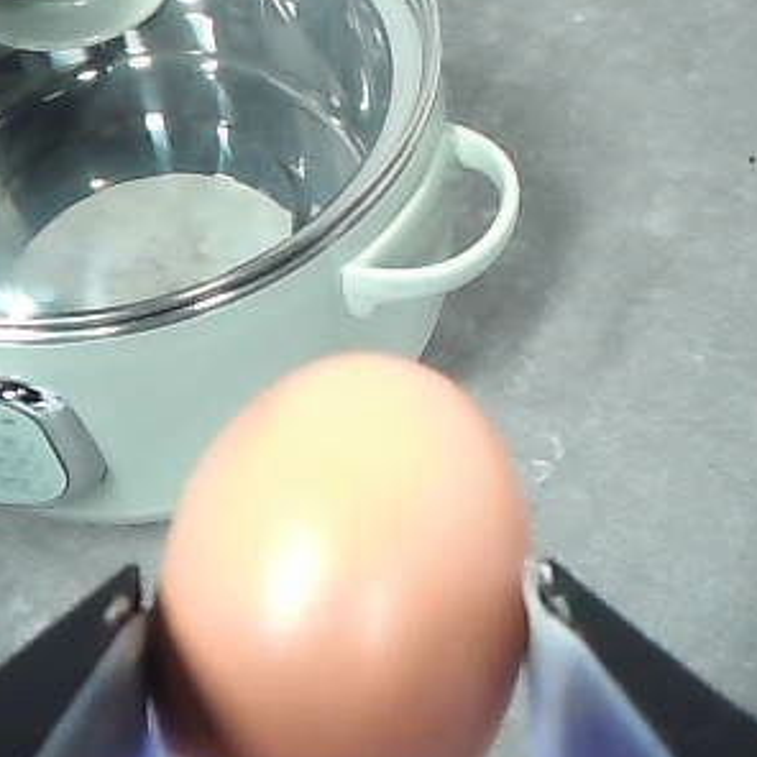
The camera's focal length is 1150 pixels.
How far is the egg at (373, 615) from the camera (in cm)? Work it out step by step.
Real size: about 3.8 cm
Edges: (158, 610), (526, 620)
Size in the image = sqrt((526 - 158)^2 + (620 - 610)^2) = 368 px
Depth = focal length * real size / size in the image = 1150 * 3.8 / 368 = 11.9 cm
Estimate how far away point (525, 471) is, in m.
0.448
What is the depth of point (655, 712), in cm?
9.5
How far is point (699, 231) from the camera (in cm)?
50.9
